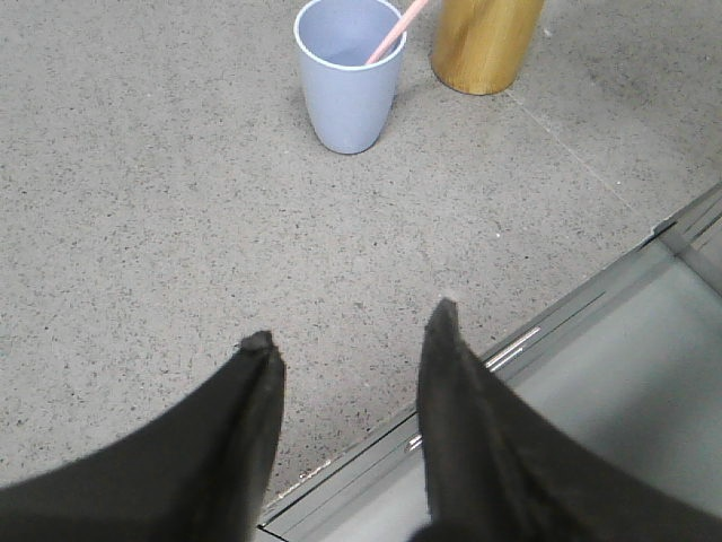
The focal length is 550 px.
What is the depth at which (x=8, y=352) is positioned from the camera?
1.217 ft

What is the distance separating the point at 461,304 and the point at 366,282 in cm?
7.1

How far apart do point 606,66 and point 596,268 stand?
226 millimetres

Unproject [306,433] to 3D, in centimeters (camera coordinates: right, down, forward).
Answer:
(-3.5, 11.9, 35.2)

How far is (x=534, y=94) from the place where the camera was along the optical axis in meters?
0.508

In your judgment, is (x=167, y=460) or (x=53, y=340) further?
(x=53, y=340)

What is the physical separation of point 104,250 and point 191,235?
6.3cm

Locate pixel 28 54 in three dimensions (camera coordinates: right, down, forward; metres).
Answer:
(-0.304, -0.174, 0.509)

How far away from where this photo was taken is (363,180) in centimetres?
45.3

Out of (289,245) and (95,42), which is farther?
(95,42)

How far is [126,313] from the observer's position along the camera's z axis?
0.388 m

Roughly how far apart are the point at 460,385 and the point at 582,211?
0.384 m

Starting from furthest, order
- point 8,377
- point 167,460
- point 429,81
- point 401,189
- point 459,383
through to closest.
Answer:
point 429,81 → point 401,189 → point 8,377 → point 459,383 → point 167,460

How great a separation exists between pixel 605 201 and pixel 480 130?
0.119m

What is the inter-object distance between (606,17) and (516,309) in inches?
13.84

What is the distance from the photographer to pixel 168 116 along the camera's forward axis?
47.9cm

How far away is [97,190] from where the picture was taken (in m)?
0.438

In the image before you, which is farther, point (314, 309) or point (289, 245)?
point (289, 245)

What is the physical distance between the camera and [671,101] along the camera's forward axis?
20.12 inches

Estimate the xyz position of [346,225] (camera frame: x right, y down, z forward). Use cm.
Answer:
(-1.2, -1.6, 43.1)

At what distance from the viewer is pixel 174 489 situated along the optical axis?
6.4 centimetres

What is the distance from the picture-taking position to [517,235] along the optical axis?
43.2 centimetres

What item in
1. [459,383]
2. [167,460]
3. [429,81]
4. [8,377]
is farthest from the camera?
[429,81]
